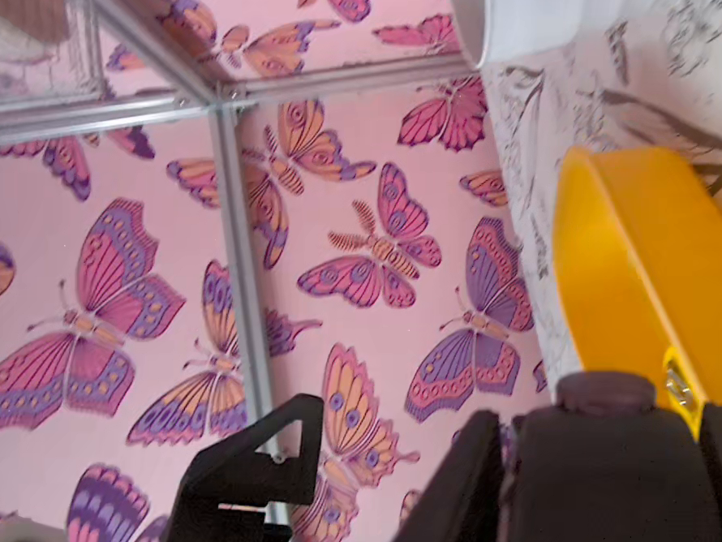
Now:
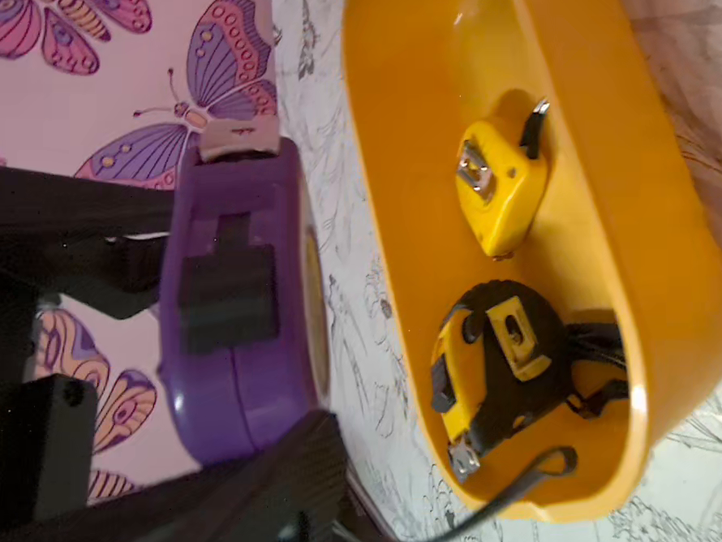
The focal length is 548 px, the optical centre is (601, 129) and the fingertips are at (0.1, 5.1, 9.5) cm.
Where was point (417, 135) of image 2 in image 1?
[620, 344]
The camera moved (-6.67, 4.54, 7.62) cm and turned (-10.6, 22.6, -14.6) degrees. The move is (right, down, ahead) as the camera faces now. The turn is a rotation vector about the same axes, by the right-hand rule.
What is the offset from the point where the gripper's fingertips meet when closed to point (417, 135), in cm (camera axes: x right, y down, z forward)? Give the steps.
Same point in image 1: (620, 344)
Lens distortion: small, but non-square pixels can throw off triangulation
Estimated depth: about 30.4 cm
Right of the camera = (x - centre x) * depth / focal length = (417 - 601) * 30.4 / 548 = -10.2 cm
Down from the camera = (y - centre y) * depth / focal length = (135 - 129) * 30.4 / 548 = 0.3 cm
From the fingertips = (right, down, depth) - fingertips = (-10.2, 0.3, 30.4) - (0.1, 5.1, 9.5) = (-10.3, -4.8, 20.9) cm
If I closed now, would that point be between the fingertips? no
